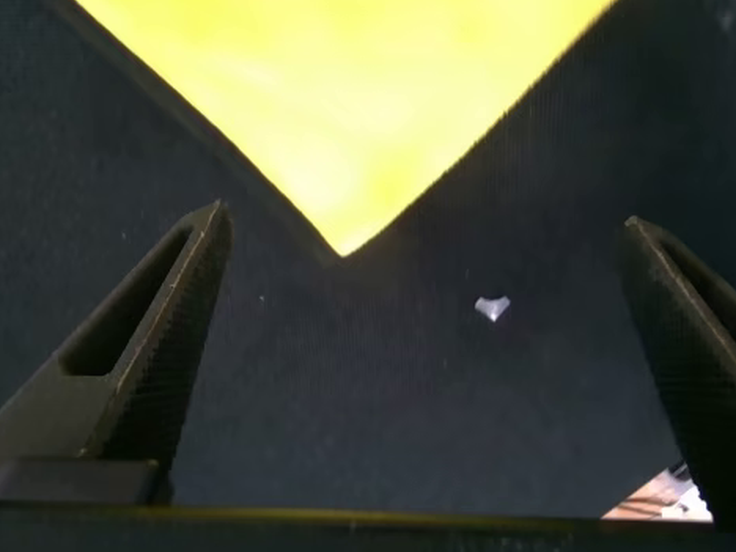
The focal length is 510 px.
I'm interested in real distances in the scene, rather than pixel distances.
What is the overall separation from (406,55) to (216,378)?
0.183 m

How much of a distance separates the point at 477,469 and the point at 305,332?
0.118 metres

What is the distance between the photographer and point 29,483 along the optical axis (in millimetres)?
61

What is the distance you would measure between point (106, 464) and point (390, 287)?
185 mm

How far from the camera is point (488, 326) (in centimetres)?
24.4

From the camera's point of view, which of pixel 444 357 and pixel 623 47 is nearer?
pixel 623 47

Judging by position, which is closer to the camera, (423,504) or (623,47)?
(623,47)

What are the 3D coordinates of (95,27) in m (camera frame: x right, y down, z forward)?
(-0.117, -0.106, 0.217)

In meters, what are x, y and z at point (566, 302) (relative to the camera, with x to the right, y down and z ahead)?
(0.094, 0.013, 0.237)

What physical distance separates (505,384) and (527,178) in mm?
102

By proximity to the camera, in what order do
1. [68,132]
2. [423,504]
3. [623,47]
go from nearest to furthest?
1. [623,47]
2. [68,132]
3. [423,504]

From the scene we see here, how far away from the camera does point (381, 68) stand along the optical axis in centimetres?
21.0

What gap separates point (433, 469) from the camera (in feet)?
0.898

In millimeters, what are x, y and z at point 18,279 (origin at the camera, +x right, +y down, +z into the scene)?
(-177, 2, 258)

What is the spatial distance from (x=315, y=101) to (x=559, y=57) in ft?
0.337

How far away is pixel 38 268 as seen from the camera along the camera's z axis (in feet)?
0.838

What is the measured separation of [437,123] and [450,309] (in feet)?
0.282

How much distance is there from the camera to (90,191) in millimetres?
240

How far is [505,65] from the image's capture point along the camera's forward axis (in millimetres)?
205

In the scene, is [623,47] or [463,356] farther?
[463,356]

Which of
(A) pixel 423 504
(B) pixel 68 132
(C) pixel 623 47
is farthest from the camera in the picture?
(A) pixel 423 504

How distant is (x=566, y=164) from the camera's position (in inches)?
8.57

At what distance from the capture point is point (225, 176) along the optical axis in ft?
0.763
